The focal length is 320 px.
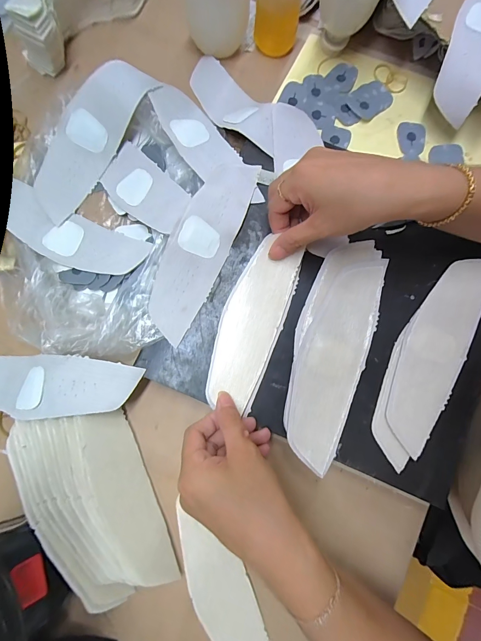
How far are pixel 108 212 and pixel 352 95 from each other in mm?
312

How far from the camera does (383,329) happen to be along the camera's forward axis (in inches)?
12.08

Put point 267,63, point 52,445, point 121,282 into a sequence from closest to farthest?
1. point 52,445
2. point 121,282
3. point 267,63

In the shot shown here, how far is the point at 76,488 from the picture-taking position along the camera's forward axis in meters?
0.259

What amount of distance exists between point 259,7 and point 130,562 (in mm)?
564

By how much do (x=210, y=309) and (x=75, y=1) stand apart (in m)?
0.393

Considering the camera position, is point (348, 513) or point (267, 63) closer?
point (348, 513)

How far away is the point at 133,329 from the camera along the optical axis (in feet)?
0.971

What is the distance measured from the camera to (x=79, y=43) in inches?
15.27

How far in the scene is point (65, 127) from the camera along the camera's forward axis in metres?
0.329

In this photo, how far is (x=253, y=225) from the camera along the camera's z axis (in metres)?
0.322

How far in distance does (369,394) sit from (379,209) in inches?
6.43

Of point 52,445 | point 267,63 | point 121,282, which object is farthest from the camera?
point 267,63

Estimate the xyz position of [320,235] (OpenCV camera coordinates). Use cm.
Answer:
(6.7, -7.1, 26.4)

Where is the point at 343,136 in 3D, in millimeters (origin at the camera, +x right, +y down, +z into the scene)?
(119, -213, 365)

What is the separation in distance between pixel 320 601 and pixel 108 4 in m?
0.616

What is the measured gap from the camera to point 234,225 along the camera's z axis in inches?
12.36

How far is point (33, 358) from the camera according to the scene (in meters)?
0.305

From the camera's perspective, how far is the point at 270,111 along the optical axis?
0.342 m

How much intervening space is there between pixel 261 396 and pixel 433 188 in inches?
8.47

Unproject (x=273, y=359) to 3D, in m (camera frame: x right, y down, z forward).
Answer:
(0.031, 0.037, 0.299)

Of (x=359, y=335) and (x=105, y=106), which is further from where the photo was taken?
(x=105, y=106)
